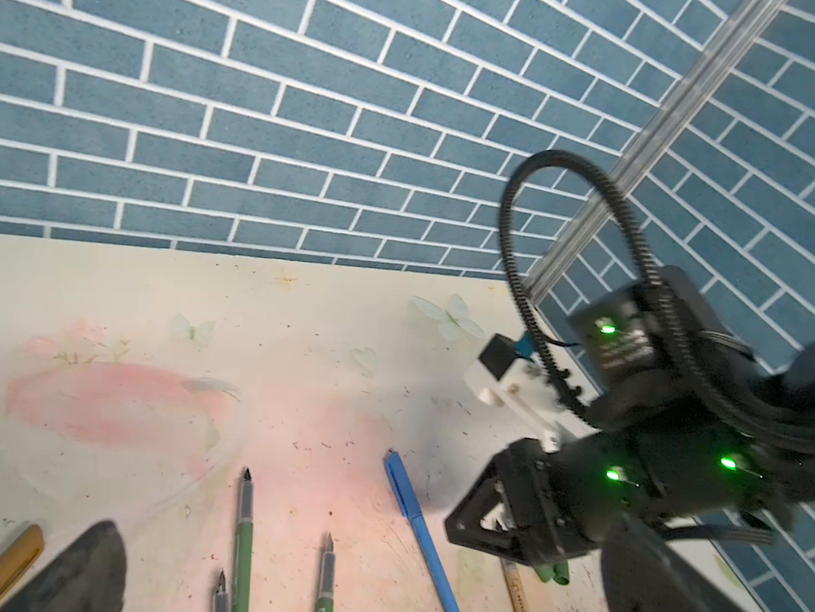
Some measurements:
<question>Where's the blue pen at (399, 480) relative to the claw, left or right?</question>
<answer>right</answer>
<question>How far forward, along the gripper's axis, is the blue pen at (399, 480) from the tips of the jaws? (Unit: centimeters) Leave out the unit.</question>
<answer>24.9</answer>
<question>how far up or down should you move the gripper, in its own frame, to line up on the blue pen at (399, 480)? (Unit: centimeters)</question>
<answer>down by 29.5</answer>
